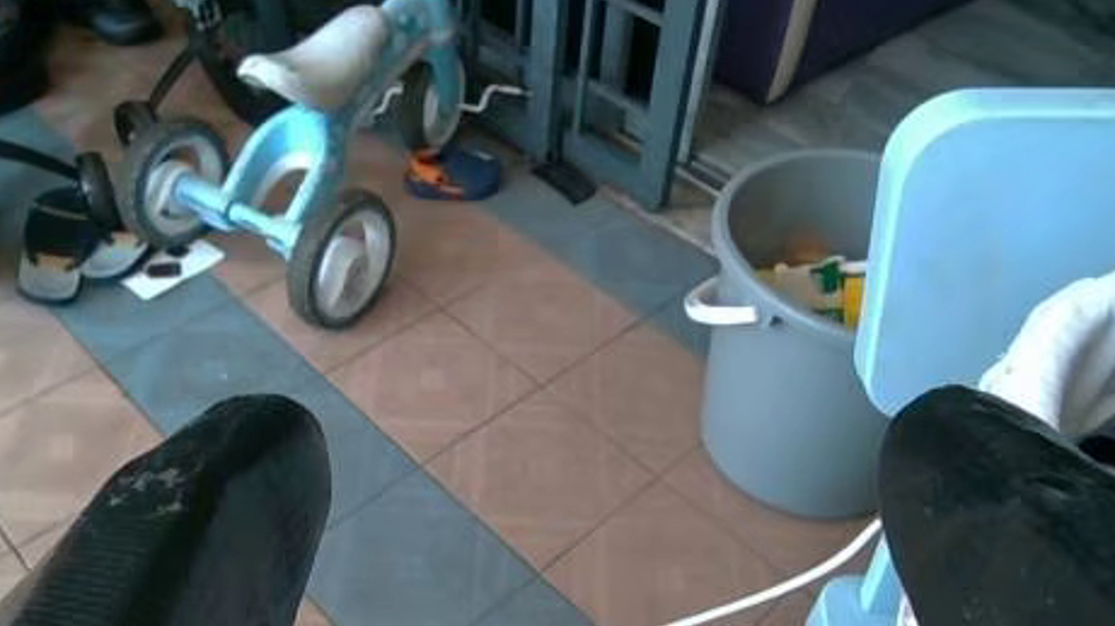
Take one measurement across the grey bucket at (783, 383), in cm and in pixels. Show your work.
Real span: about 39.1 cm
Opposite edges: (779, 153), (786, 514)
Span in pixels = sqrt((786 - 779)^2 + (514 - 153)^2) = 361 px
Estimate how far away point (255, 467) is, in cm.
8.1
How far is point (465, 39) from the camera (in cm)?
149.7
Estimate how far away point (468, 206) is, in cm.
143.9
